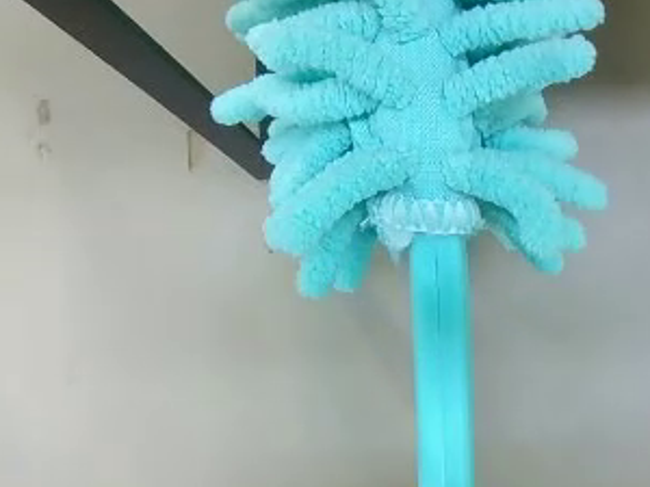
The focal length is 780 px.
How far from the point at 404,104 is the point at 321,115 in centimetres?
1.2

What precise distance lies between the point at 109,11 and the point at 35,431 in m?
0.17

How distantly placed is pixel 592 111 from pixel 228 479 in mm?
162

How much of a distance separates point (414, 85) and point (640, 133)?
0.14 meters

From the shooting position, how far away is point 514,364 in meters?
0.23

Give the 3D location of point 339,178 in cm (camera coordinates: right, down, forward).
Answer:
(0.2, -0.9, 11.3)

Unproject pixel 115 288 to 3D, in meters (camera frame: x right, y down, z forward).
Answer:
(-0.069, 0.014, 0.252)

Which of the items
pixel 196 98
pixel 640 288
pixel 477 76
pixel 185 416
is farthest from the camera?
pixel 185 416

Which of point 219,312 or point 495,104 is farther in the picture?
point 219,312

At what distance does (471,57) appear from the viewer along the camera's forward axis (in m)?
0.12

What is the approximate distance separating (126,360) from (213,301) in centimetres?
3.6

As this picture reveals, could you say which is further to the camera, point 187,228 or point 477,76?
point 187,228

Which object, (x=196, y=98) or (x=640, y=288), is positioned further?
(x=640, y=288)

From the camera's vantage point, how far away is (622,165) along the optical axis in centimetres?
22.7

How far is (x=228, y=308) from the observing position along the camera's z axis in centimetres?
24.4

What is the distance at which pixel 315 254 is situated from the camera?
4.85 inches

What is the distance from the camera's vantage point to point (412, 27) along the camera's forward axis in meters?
0.11

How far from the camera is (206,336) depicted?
0.800 feet

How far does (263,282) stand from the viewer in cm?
24.3

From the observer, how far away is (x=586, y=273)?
0.736 ft

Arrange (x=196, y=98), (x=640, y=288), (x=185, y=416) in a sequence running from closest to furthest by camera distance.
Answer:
1. (x=196, y=98)
2. (x=640, y=288)
3. (x=185, y=416)

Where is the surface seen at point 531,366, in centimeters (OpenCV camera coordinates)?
(6.1, 3.6, 22.4)
